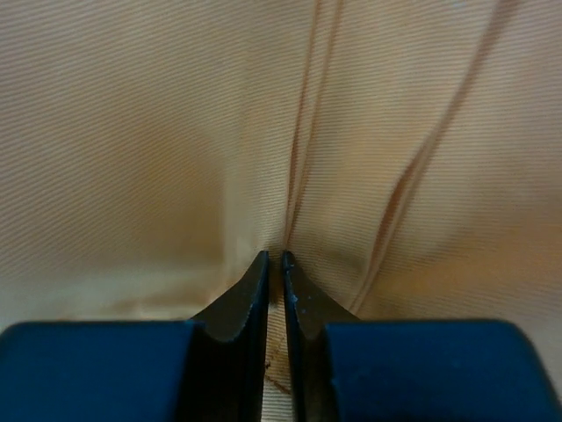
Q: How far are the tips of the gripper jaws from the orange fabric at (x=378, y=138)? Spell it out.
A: sixty-five millimetres
